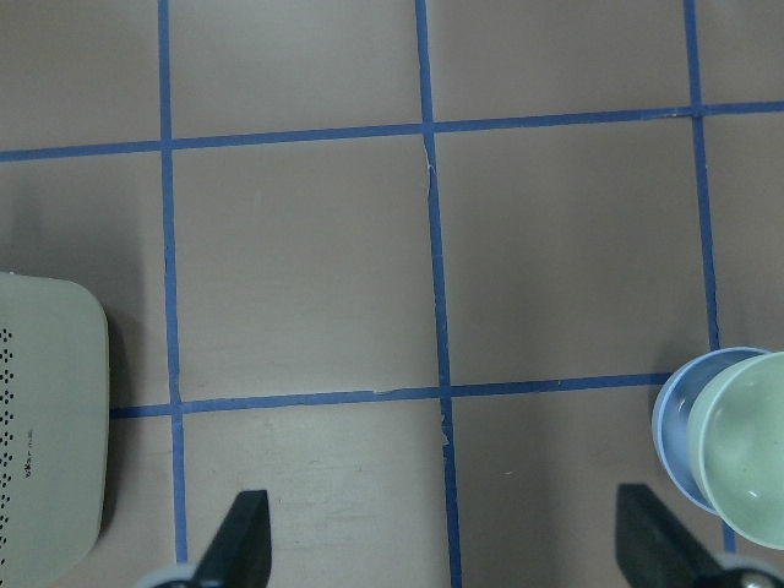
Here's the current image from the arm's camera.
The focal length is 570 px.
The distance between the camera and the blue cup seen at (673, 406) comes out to 45.6 cm.
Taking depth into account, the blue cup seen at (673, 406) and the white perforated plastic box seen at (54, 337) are 48.3 cm apart.
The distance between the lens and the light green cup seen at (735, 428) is 45.1 cm.
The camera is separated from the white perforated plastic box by 42.5 cm.
